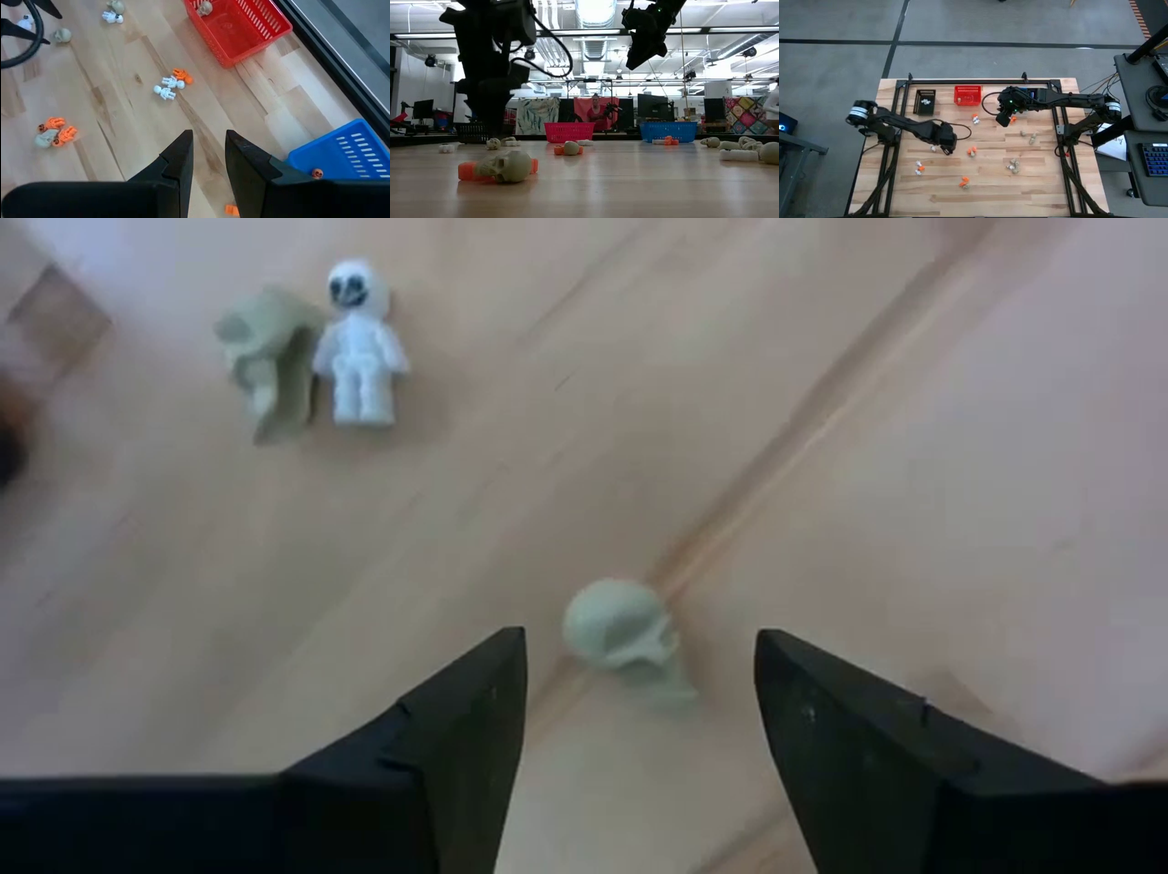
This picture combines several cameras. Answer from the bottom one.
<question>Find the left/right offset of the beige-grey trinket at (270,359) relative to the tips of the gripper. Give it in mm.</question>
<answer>Close to 79 mm left.</answer>
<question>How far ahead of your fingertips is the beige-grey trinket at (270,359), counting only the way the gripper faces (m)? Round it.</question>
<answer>The beige-grey trinket at (270,359) is 0.04 m ahead.</answer>
